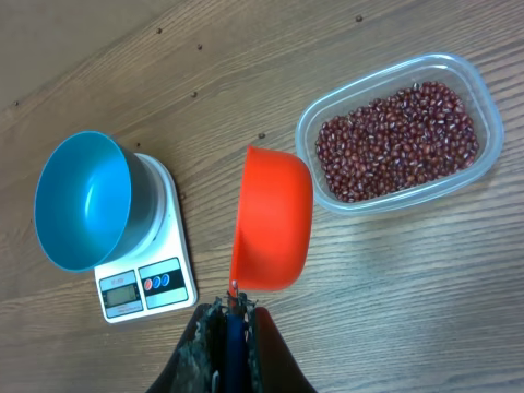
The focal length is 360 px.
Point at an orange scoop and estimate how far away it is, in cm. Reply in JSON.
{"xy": [286, 243], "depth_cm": 10.9}
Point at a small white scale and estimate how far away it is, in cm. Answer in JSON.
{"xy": [145, 285], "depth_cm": 46.0}
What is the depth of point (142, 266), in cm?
46.3
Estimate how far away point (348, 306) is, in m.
0.363
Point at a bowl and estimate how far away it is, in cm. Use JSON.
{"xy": [444, 67], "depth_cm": 29.6}
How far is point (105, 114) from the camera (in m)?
0.567
